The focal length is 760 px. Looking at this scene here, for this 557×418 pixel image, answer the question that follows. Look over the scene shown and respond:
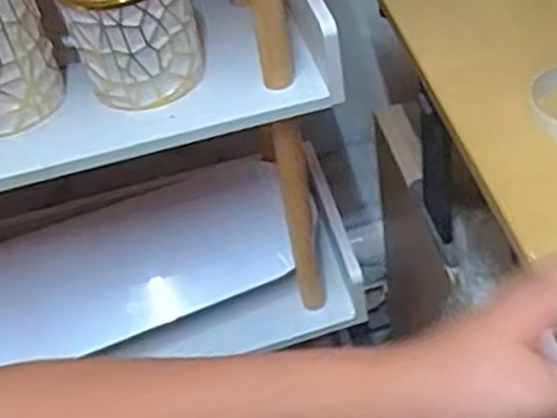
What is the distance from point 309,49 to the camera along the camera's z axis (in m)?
0.64

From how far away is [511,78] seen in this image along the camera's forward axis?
61.1 cm

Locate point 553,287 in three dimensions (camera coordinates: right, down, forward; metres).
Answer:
(0.131, 0.038, 0.353)

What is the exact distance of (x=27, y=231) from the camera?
3.287 ft

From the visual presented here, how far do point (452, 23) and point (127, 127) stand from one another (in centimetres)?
30.5

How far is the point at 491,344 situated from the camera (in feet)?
1.15

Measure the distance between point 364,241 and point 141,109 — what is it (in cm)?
53.3

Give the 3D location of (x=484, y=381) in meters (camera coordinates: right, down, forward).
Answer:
(0.095, 0.078, 0.349)

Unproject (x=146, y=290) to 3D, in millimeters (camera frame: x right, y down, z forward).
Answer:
(-164, 100, 1043)

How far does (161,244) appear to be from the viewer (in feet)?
3.35

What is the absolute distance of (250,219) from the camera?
3.327 ft

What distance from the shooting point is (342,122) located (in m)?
1.14

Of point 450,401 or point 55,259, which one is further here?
point 55,259

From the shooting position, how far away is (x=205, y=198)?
1.00m

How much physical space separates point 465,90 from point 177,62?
0.830ft

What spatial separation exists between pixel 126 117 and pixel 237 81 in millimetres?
101

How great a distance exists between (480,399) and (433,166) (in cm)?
42.3

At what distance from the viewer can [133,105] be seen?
689 mm

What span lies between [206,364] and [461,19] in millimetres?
418
